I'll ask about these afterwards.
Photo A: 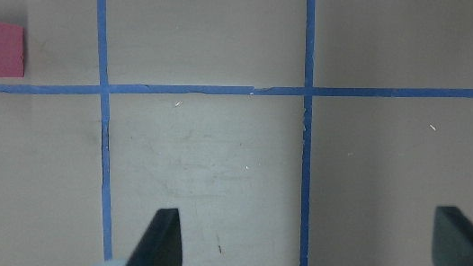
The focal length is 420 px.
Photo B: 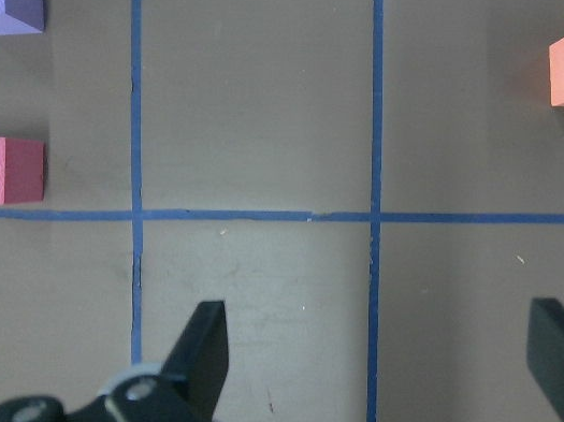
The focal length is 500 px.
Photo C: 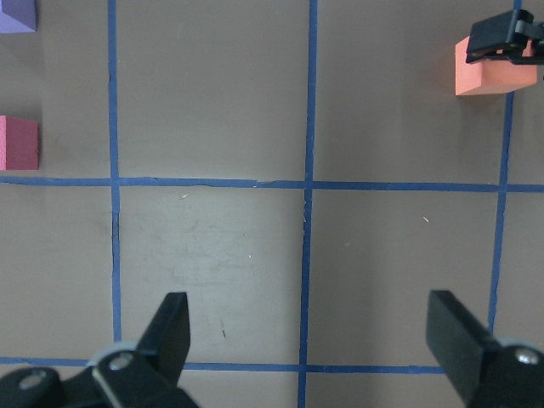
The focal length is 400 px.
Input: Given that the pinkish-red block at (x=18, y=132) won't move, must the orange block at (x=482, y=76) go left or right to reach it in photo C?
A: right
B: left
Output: B
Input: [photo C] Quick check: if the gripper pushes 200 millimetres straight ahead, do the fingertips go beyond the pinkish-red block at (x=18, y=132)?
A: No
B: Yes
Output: A
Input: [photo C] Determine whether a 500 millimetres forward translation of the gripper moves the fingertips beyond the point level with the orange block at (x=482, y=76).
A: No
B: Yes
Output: B
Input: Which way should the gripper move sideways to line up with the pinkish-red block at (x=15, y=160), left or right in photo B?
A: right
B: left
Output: B
